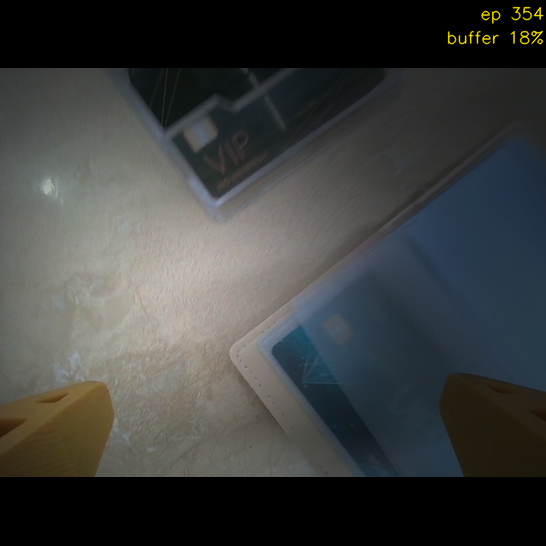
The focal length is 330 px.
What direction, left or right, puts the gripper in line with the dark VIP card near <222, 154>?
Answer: left
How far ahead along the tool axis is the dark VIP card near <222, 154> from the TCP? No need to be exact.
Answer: about 0.07 m
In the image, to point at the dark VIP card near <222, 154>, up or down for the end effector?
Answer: up
